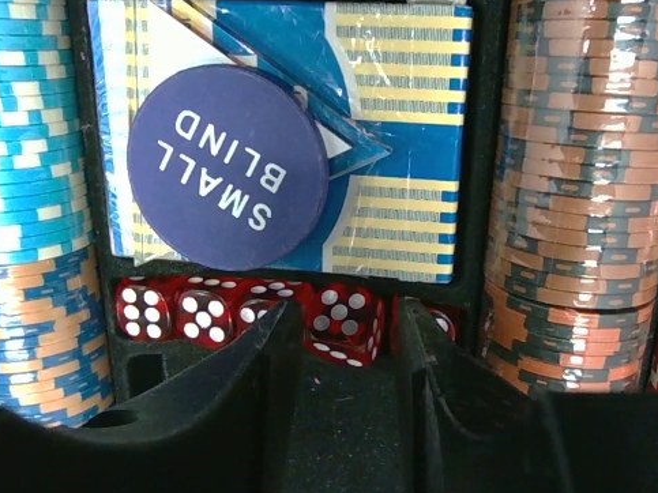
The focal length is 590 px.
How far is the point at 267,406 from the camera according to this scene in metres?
0.117

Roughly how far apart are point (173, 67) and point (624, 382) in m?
0.123

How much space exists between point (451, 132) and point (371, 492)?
0.126 meters

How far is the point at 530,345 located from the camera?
12.8 cm

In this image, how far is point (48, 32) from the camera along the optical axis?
0.465 ft

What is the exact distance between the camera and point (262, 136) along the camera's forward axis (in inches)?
5.18

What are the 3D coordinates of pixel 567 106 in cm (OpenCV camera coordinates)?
(4.6, -2.7, 11.1)

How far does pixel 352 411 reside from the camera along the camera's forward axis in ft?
0.614

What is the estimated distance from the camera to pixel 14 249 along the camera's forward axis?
5.87 inches

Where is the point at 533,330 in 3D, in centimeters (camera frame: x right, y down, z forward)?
(4.5, 1.8, 12.6)

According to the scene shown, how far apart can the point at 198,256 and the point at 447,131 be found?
66 millimetres

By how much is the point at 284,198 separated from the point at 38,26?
69 millimetres

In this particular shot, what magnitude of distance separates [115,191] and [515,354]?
0.107 metres

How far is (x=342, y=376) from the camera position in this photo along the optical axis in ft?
0.603

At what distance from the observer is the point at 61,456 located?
0.147 feet

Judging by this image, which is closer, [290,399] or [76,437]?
[76,437]

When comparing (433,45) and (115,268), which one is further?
(115,268)

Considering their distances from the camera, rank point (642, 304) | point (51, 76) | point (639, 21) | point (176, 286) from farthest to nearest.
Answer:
1. point (176, 286)
2. point (51, 76)
3. point (642, 304)
4. point (639, 21)

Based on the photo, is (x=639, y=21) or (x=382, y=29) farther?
(x=382, y=29)

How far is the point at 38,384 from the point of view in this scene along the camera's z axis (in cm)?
16.2

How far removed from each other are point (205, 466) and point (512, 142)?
0.289 feet

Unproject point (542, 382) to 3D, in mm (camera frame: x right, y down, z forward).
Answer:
(48, 30, 128)

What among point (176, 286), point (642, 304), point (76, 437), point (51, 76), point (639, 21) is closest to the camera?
point (76, 437)
